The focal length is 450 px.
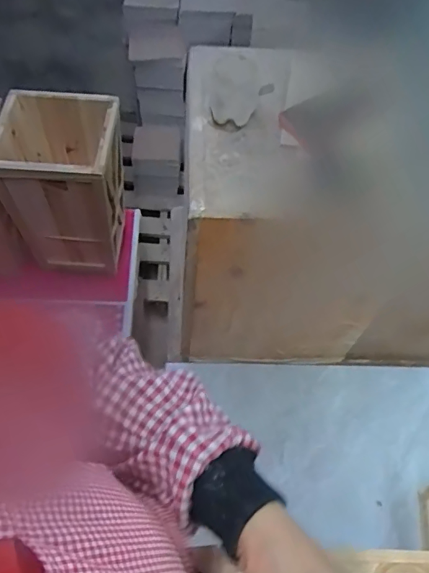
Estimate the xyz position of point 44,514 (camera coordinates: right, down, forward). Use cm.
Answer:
(-8.2, 10.9, 20.3)

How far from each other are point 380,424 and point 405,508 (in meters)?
0.137

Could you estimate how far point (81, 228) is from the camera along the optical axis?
1093 millimetres

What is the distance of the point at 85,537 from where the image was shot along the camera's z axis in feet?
0.696

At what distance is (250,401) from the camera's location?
2.449ft

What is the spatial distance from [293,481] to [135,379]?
1.578ft

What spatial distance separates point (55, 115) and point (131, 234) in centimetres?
37.4

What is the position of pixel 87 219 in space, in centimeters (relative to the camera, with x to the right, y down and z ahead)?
(-29.7, -15.2, 106.3)

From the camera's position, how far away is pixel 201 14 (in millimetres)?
1763

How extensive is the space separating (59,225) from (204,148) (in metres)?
0.603

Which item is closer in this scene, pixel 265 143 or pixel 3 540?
pixel 3 540

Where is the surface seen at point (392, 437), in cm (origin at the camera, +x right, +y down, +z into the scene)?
(30.5, 26.0, 76.9)

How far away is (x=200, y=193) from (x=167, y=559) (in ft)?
1.369

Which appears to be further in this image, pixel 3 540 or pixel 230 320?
pixel 230 320

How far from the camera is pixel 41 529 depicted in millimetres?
196

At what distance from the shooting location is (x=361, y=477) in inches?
28.60

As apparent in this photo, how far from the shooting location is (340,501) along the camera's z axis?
696 mm

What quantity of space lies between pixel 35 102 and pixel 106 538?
103.9cm

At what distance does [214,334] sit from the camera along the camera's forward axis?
749 mm

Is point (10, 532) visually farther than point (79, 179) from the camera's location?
No

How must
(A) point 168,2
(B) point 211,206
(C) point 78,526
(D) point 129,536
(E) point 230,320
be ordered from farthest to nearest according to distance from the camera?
(A) point 168,2 > (E) point 230,320 > (B) point 211,206 > (D) point 129,536 > (C) point 78,526

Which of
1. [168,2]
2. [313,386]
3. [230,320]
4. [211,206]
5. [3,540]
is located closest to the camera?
[3,540]

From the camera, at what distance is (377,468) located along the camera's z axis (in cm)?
73.7
